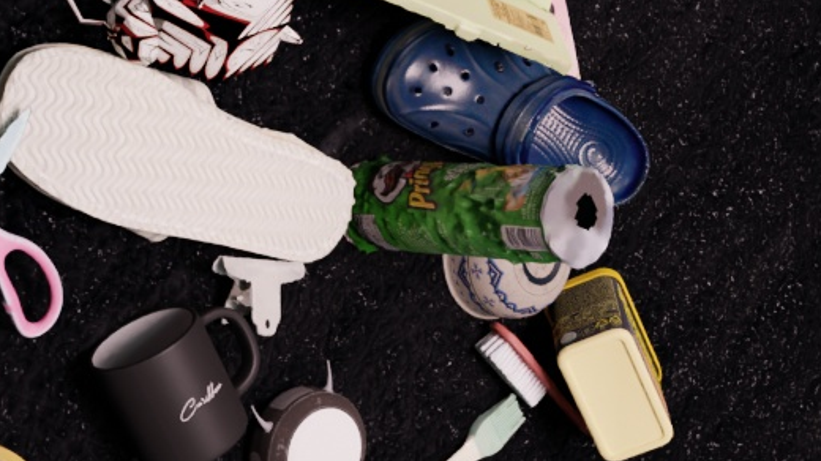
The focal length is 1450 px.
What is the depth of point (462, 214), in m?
1.013
